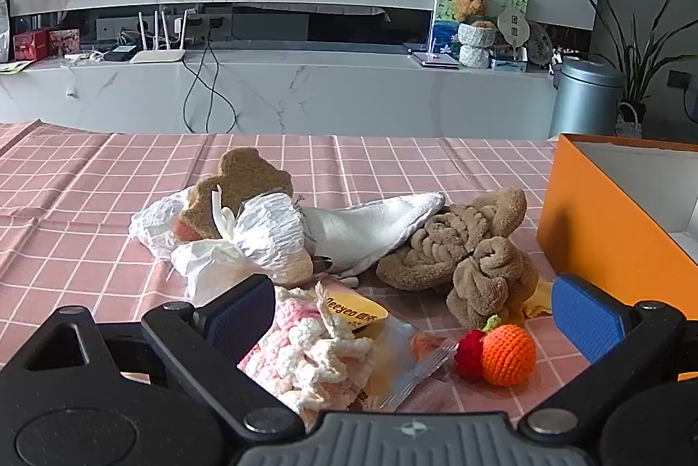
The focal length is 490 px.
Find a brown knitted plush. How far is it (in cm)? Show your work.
Location: (462, 245)
Edge pixels: (385, 282), (520, 251)
Apparent size = sqrt((520 - 385)**2 + (282 - 251)**2) = 139 px
True size ~ 9.9 cm
Distance from the camera = focal length * true size / apparent size = 490 * 9.9 / 139 = 34.9 cm
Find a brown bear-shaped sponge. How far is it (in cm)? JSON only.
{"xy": [247, 175], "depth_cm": 41.2}
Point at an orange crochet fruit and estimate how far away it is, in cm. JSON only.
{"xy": [508, 350], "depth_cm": 27.9}
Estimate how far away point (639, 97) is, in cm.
188.8
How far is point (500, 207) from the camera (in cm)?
38.6
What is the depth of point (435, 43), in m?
1.825
